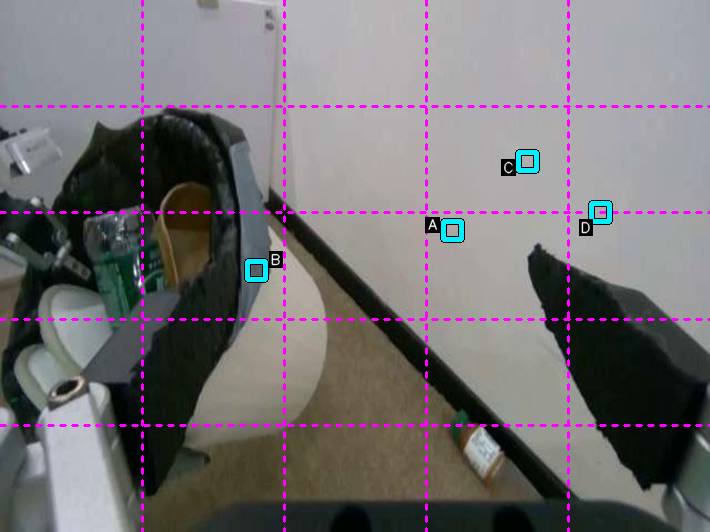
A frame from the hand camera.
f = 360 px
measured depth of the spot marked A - 0.647m
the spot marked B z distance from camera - 0.313m
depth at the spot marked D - 0.475m
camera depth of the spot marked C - 0.528m
